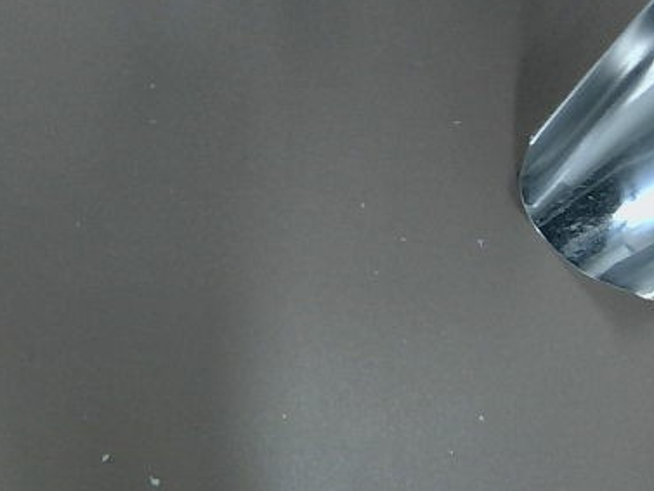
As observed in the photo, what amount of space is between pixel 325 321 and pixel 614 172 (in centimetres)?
11.0

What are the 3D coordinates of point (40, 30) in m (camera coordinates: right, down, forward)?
(-0.096, -0.072, 0.269)

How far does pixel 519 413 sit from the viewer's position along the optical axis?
0.936 feet

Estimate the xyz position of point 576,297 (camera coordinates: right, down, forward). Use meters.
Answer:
(0.088, 0.018, 0.280)

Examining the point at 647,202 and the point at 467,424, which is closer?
the point at 647,202

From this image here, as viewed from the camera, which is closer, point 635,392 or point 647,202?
point 647,202

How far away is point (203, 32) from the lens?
0.269 m

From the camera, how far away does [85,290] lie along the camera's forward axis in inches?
11.05

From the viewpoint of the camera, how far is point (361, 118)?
272 mm

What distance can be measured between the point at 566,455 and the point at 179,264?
0.153 meters

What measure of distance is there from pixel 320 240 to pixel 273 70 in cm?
6.0

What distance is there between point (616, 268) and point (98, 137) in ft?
0.597

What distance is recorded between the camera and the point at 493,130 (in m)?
0.272

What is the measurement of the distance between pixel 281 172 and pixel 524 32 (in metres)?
0.095

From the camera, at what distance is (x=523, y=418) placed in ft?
0.936

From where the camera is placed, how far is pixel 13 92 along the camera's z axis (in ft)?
0.892

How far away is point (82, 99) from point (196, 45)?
0.140 ft

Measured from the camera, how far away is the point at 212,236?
0.912 feet

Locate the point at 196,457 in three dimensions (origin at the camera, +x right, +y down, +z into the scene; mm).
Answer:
(-46, 75, 288)

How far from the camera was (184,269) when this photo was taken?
27.9 centimetres
